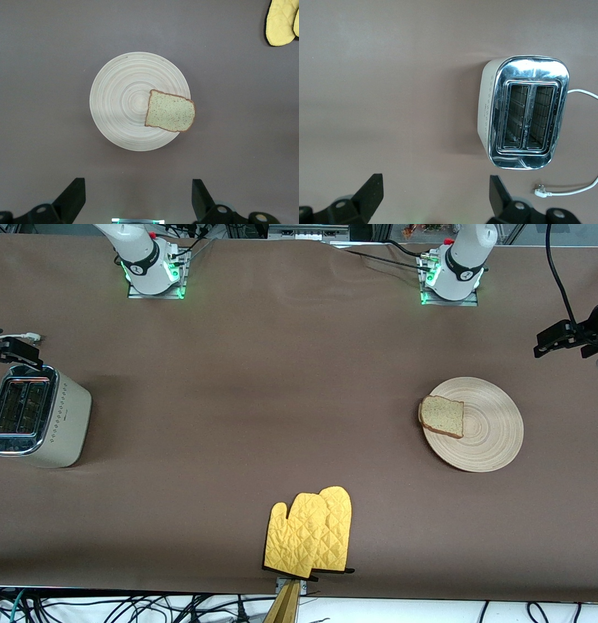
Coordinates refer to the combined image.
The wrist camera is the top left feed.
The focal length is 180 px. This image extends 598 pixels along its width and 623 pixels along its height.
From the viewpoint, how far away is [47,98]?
0.564 metres

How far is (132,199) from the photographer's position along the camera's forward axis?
2.130ft

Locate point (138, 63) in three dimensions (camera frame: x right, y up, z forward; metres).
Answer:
(-0.035, 0.147, 0.522)

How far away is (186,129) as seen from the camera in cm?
53.6

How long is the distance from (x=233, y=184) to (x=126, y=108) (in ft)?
1.531

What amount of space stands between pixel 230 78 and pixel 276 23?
19.2 cm

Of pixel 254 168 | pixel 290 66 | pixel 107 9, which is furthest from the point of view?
pixel 254 168

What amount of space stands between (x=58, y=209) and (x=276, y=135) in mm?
690

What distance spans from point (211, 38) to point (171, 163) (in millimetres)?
423

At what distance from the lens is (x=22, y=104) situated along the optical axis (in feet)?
1.852

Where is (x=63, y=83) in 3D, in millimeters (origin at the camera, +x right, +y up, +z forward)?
(-269, 94, 556)

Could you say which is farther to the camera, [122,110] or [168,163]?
[168,163]

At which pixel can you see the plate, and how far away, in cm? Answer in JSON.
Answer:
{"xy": [121, 100], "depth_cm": 56.3}

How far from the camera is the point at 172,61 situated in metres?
0.551

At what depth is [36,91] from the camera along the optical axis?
558mm

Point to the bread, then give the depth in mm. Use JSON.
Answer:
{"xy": [169, 110], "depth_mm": 538}

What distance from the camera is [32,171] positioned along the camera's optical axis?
0.615 m

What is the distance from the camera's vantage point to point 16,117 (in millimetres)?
573

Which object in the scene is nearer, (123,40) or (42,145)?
(123,40)
